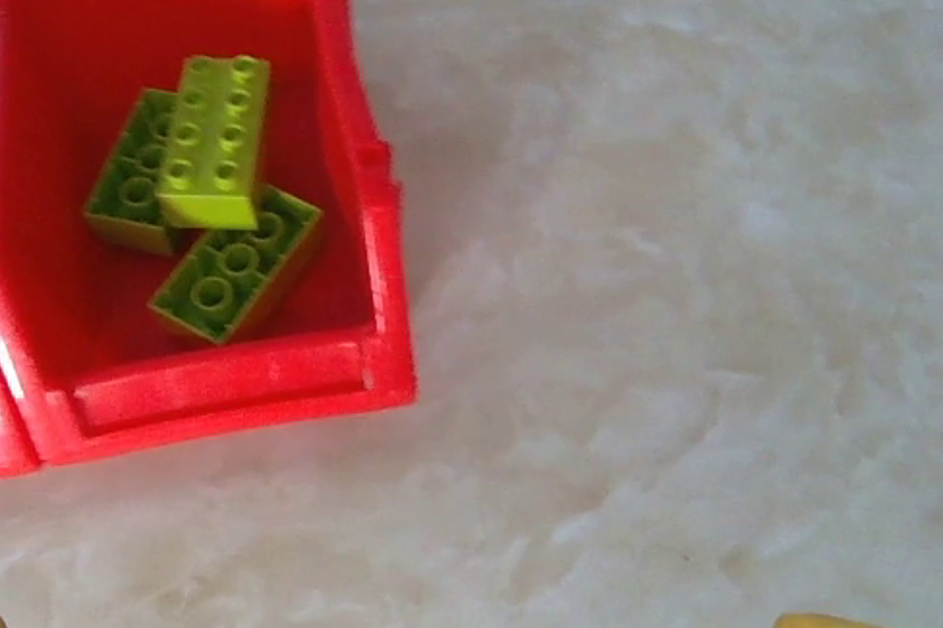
Input: Can you confirm whether the green lego seen at (207, 176) is narrower than 1cm? Answer yes or no.
Output: No
Input: where is the green lego seen at (207, 176) relative to the long lime-green studded brick seen at (122, 209) in camera left/right, up/down, forward/back terms? [cm] No need to be exact.
Output: Right: 4cm / up: 0cm / back: 3cm
